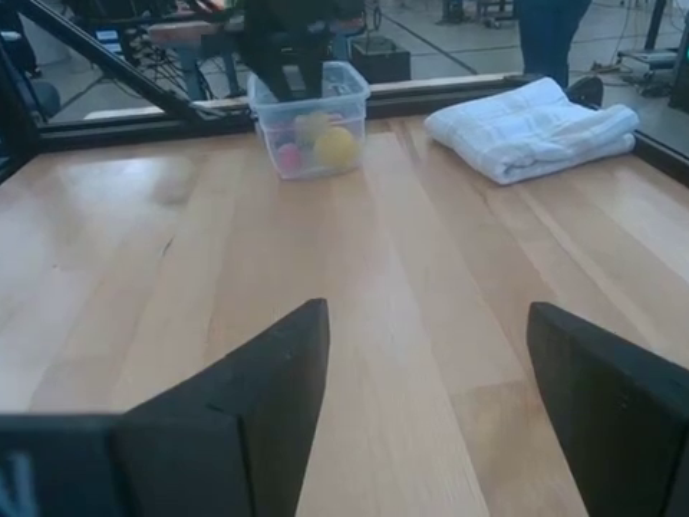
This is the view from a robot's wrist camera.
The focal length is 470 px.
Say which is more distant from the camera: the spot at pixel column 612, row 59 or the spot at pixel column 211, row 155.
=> The spot at pixel column 612, row 59 is further away.
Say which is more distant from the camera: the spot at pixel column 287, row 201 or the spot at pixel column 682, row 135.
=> The spot at pixel column 682, row 135 is further away.
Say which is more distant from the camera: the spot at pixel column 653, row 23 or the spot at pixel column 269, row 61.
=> The spot at pixel column 653, row 23 is further away.
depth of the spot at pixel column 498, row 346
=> About 0.275 m from the camera.
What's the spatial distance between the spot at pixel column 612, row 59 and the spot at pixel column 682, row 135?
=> Best guess: 1.450 m.
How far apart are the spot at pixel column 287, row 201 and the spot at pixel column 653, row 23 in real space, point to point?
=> roughly 4.426 m
